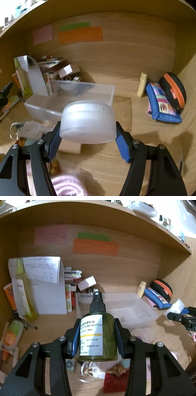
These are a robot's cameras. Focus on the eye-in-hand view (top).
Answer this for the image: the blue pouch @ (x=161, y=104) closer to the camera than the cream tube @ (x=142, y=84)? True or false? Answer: true
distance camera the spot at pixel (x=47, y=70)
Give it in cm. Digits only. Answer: 33.0
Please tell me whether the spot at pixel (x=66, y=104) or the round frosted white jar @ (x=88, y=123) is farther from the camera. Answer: spot at pixel (x=66, y=104)
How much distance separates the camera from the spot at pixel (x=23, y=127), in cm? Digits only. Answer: 19.3
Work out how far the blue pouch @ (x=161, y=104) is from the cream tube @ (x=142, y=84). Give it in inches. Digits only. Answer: 4.8
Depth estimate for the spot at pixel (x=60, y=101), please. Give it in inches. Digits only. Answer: 14.0
